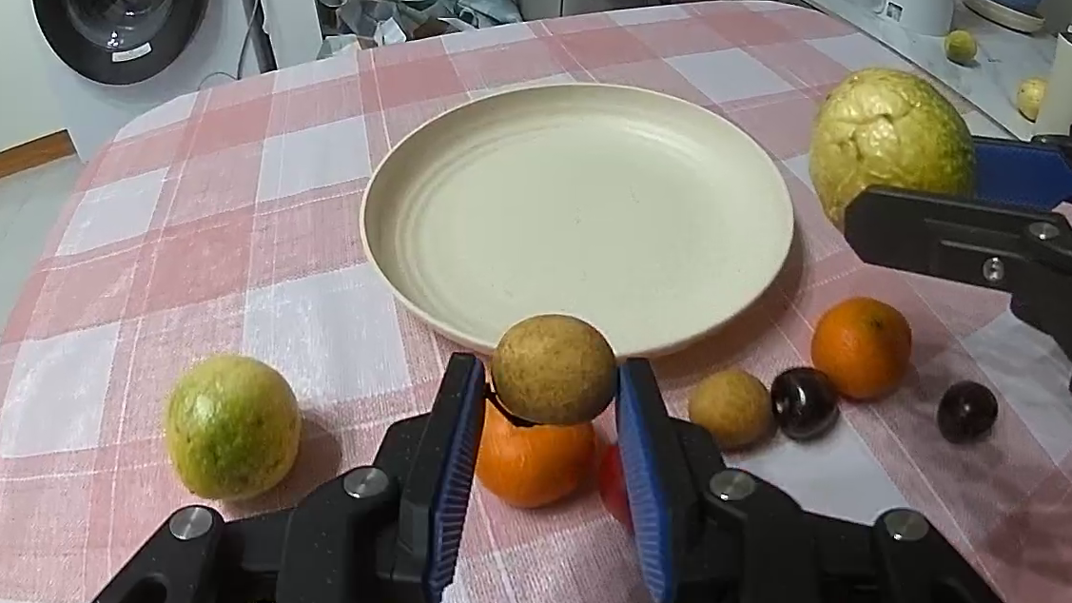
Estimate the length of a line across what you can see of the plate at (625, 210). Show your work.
True span ≈ 19.8 cm
Edge pixels: (361, 212), (793, 227)
Apparent span = √((793 − 361)² + (227 − 212)²) = 432 px
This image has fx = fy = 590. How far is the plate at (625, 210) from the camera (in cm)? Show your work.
Depth = focal length × true span ÷ apparent span = 590 × 19.8 ÷ 432 = 27.0 cm
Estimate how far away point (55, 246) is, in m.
0.280
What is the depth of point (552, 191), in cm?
30.1
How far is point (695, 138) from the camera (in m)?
0.311
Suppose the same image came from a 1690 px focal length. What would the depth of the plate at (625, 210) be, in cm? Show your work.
Depth = focal length × true span ÷ apparent span = 1690 × 19.8 ÷ 432 = 77.5 cm
